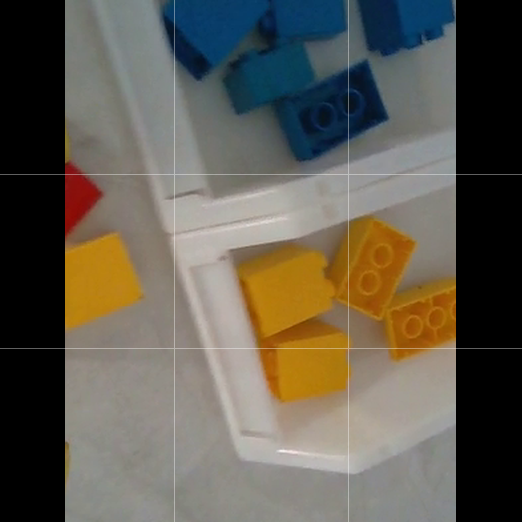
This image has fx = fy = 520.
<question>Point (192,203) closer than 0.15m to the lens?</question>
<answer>no</answer>
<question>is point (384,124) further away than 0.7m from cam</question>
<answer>no</answer>
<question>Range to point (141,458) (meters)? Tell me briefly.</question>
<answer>About 0.274m from the camera.</answer>
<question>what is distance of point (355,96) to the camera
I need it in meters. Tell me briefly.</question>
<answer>Estimated at 0.268m.</answer>
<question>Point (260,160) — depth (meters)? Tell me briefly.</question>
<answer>Around 0.276m.</answer>
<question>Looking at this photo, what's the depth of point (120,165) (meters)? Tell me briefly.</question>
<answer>0.255m, roughly.</answer>
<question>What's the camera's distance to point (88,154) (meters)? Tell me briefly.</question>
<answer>It's about 0.250m away.</answer>
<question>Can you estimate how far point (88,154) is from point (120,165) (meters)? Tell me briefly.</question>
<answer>I'd say 0.016m.</answer>
